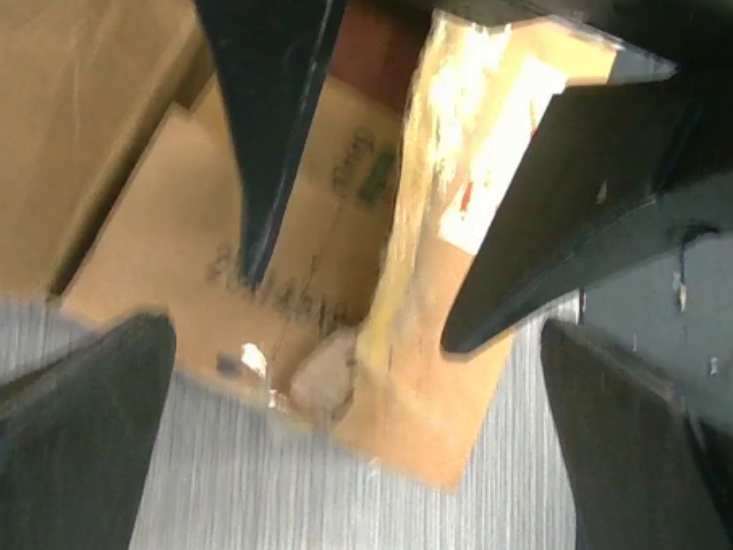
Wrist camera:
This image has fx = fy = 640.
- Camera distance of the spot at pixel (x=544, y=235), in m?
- 0.134 m
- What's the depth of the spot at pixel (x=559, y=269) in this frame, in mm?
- 129 mm
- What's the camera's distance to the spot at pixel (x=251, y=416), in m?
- 0.294 m
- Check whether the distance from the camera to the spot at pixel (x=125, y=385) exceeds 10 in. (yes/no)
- No
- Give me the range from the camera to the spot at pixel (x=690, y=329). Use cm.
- 34.4 cm
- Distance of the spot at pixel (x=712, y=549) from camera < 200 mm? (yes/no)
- Yes
